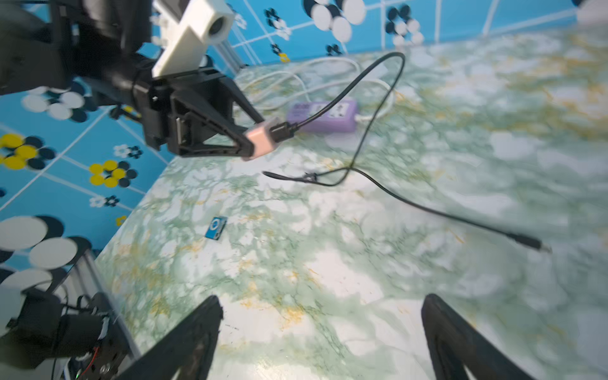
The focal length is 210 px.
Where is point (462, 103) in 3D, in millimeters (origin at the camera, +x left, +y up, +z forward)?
(-239, 126, 348)

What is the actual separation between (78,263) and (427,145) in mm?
875

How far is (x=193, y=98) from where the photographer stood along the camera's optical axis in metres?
0.205

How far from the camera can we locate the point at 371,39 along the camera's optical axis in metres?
0.523

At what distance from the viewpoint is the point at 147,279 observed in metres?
0.430

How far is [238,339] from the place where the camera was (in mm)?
296

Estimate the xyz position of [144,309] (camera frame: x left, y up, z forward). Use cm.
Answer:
(31.6, -21.2, 39.1)

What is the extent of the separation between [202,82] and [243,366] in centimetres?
32.7

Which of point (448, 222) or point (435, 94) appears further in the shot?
point (435, 94)

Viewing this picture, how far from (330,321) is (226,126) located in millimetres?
244

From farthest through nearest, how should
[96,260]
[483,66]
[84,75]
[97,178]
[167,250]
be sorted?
[97,178]
[96,260]
[167,250]
[483,66]
[84,75]

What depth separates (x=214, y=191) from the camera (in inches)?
19.25

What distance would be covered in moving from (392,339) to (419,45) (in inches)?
20.32

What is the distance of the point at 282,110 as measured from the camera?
1.772 ft

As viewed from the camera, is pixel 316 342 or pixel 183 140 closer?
pixel 183 140

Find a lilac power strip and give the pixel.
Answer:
(324, 116)

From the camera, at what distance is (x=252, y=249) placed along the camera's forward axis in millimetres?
364

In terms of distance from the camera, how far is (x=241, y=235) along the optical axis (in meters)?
0.390
